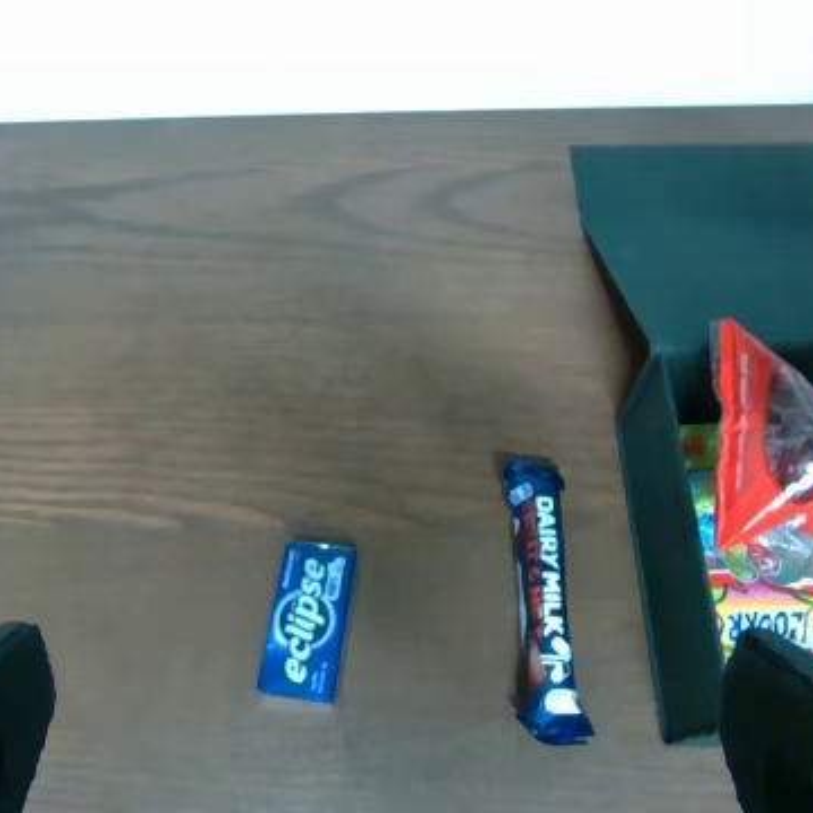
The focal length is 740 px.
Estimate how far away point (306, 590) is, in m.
0.381
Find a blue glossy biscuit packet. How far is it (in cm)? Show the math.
Position in the image: (547, 701)
Endpoints: (524, 463), (558, 743)
Span in pixels = sqrt((558 - 524)^2 + (743 - 463)^2) = 282 px
True span ≈ 14.3 cm
Depth = focal length * true span / span in pixels = 740 * 14.3 / 282 = 37.5 cm
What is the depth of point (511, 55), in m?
0.563
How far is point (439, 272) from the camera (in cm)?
51.1
